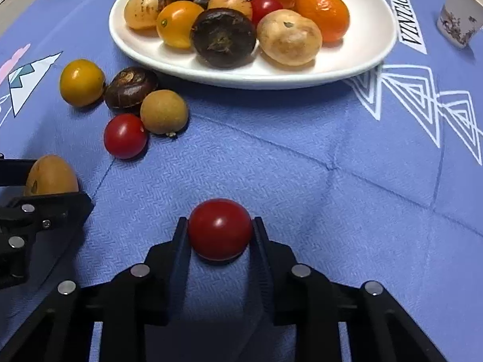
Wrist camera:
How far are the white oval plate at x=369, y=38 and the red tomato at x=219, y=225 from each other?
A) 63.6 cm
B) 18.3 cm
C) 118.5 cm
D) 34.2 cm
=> B) 18.3 cm
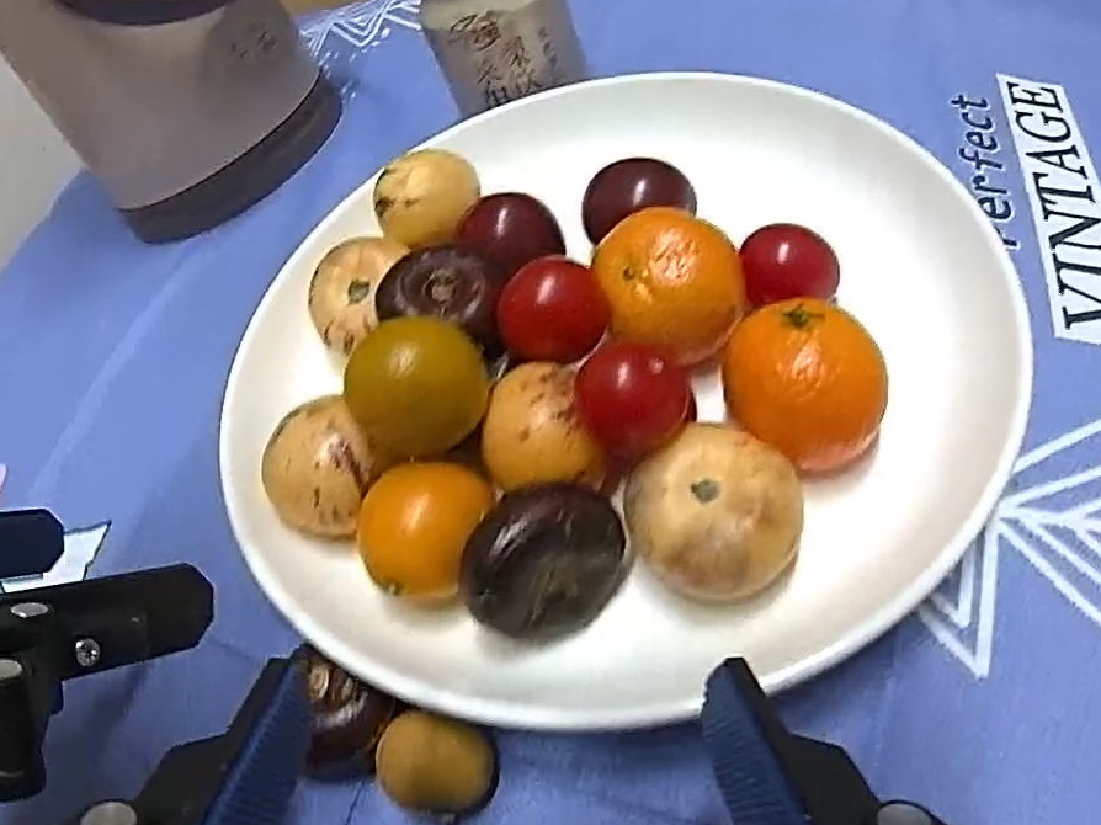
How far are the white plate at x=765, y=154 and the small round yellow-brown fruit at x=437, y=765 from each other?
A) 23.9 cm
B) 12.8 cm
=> A) 23.9 cm
